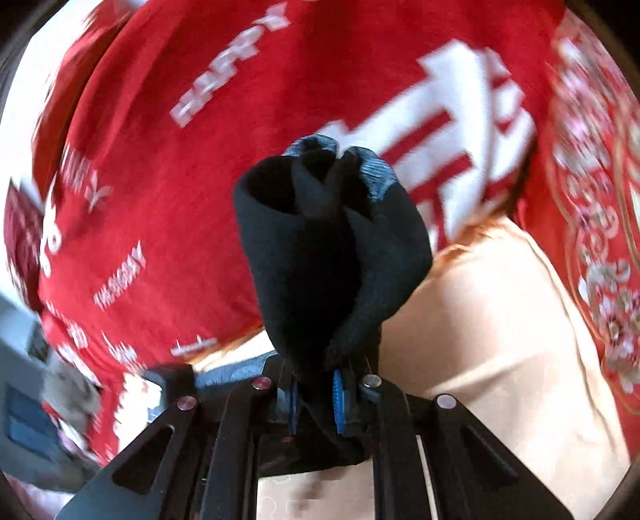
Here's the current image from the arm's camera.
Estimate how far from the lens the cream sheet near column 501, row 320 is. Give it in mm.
189
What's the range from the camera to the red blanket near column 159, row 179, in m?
0.253
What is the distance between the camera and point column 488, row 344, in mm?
185
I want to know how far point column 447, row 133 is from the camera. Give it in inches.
7.2
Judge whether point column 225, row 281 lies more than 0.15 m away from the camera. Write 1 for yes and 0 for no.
1
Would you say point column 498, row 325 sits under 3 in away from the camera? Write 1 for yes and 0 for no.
0
